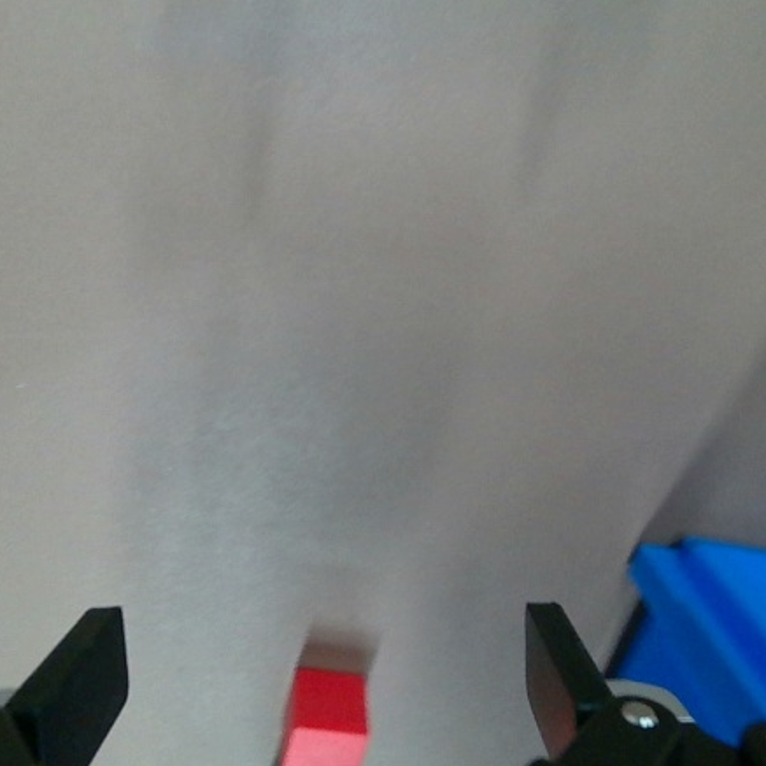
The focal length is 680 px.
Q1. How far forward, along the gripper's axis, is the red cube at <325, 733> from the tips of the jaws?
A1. 0.122 metres

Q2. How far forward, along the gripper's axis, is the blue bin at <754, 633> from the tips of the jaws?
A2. 0.078 metres

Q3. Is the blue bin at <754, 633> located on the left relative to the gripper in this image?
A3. no

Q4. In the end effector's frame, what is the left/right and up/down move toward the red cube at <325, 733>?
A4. 0.008 metres to the left; 0.116 metres down

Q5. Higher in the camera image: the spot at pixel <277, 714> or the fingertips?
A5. the fingertips

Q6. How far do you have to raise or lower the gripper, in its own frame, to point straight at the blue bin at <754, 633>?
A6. 0.048 metres down

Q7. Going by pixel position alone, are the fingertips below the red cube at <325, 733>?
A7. no

